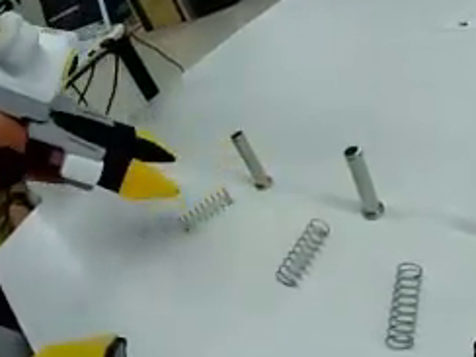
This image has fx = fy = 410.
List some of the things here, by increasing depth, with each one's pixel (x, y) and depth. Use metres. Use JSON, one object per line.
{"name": "metal spring", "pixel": [406, 291], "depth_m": 0.238}
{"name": "metal spring", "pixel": [295, 264], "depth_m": 0.288}
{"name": "metal cylindrical pin", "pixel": [371, 207], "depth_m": 0.292}
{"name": "metal spring", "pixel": [221, 198], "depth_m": 0.385}

